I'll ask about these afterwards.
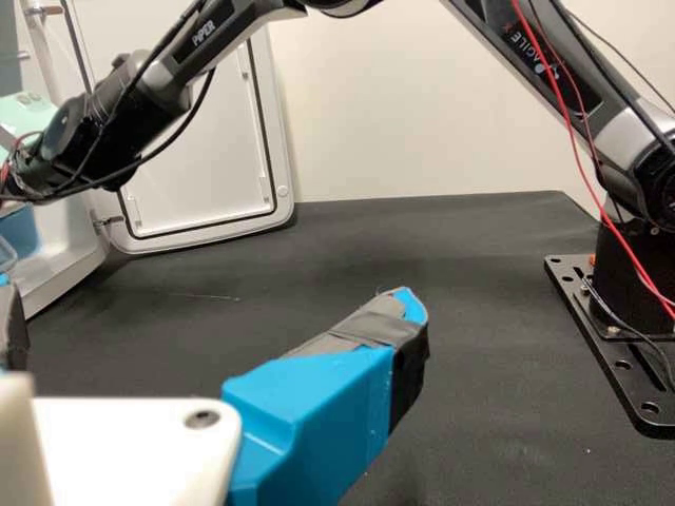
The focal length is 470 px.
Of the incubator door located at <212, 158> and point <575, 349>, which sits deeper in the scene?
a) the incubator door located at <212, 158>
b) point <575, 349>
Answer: a
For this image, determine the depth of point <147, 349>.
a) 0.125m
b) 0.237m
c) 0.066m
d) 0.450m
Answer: d
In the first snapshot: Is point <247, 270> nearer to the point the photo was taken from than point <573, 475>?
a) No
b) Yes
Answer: a
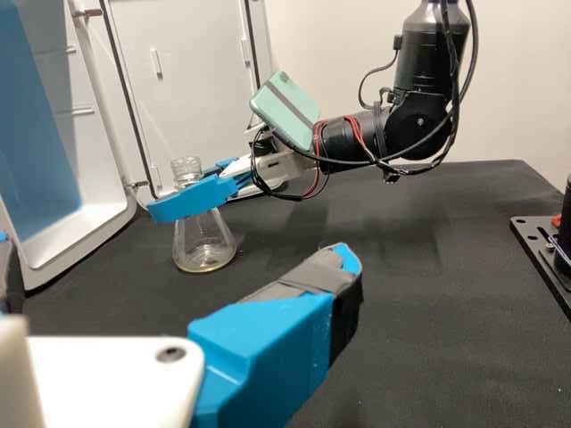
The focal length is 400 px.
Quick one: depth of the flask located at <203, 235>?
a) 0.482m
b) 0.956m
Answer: a
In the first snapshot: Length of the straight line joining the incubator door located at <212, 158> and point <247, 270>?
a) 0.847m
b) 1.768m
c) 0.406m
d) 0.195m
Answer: d
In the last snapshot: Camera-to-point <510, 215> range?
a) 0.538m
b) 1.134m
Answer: a
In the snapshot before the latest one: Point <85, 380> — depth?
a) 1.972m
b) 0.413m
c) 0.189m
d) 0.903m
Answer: b
